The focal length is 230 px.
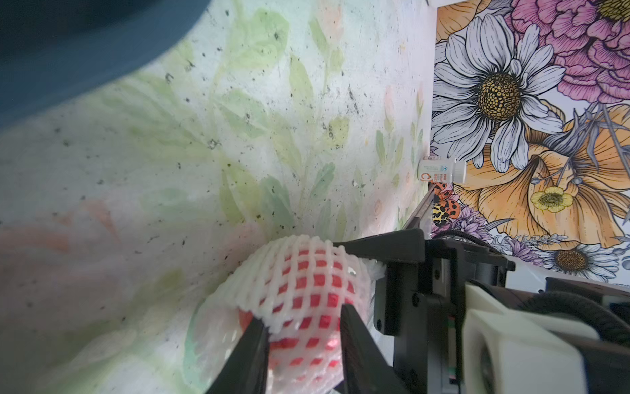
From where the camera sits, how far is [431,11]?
44.3 cm

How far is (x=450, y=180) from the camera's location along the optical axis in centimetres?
45.2

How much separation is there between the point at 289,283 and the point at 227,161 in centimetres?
6.9

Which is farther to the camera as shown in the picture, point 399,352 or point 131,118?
point 399,352

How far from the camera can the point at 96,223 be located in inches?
3.20

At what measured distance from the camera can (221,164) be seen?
119 mm

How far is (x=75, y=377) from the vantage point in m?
0.08

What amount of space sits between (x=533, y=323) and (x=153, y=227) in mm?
157

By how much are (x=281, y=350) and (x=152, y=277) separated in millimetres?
63

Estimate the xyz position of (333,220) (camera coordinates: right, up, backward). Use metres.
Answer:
(0.017, -0.021, -0.222)

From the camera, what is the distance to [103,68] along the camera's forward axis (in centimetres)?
7.8

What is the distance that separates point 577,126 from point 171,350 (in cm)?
74.7

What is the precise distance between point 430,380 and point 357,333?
96mm

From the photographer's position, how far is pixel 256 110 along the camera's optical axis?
134 mm

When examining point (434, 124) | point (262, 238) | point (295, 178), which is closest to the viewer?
point (262, 238)

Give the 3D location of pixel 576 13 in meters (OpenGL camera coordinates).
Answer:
(0.500, 0.328, -0.441)

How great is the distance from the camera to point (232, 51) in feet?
0.39

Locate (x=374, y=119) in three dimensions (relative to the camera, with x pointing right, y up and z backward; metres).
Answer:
(0.071, 0.089, -0.276)

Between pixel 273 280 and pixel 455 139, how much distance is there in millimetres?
665

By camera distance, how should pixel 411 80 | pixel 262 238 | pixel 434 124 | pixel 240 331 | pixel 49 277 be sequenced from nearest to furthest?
pixel 49 277 → pixel 240 331 → pixel 262 238 → pixel 411 80 → pixel 434 124

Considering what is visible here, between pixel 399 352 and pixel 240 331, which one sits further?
pixel 399 352

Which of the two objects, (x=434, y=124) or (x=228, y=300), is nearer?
(x=228, y=300)

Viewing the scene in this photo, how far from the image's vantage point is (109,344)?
8.9cm
